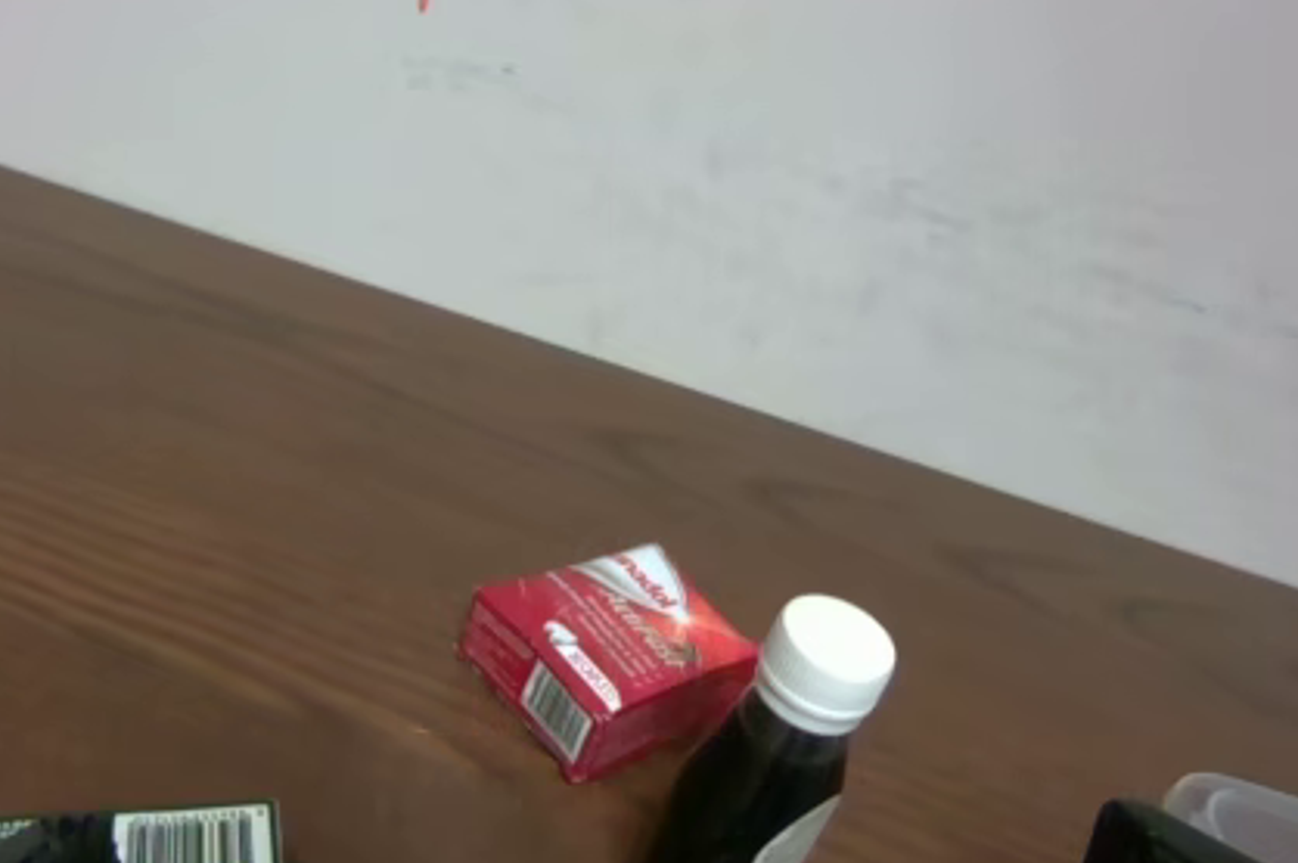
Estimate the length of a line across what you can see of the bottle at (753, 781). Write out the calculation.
Real size ~ 3.9 cm
Endpoints: (699, 749), (824, 823)
Apparent size = sqrt((824 - 699)**2 + (823 - 749)**2) = 145 px
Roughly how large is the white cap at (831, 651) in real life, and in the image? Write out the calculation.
Real size ~ 3.3 cm
Endpoints: (794, 725), (854, 606)
Apparent size = sqrt((854 - 794)**2 + (725 - 606)**2) = 133 px
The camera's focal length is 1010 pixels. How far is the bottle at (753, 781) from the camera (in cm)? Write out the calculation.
Depth = focal length * real size / apparent size = 1010 * 3.9 / 145 = 27.2 cm
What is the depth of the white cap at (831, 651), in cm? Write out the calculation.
Depth = focal length * real size / apparent size = 1010 * 3.3 / 133 = 25.1 cm
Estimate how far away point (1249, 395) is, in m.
0.57
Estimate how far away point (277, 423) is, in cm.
47.7
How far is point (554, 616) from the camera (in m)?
0.34
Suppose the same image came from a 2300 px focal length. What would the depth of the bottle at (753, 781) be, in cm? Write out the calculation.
Depth = focal length * real size / apparent size = 2300 * 3.9 / 145 = 61.9 cm
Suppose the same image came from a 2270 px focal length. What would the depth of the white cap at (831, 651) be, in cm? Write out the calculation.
Depth = focal length * real size / apparent size = 2270 * 3.3 / 133 = 56.3 cm
